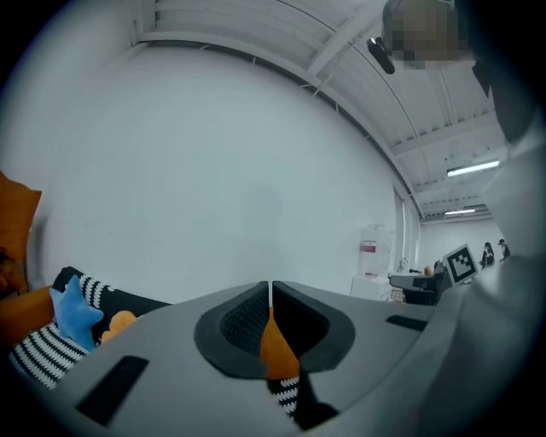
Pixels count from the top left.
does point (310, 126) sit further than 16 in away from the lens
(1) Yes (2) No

(1)

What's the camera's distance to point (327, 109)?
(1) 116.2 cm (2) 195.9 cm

(1)

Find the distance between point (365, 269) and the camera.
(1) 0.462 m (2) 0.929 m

(2)

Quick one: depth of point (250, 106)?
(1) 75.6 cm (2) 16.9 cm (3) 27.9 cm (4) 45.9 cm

(1)

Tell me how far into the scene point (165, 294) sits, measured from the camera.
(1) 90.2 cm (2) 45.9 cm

(2)

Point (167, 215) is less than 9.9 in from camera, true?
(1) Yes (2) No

(2)

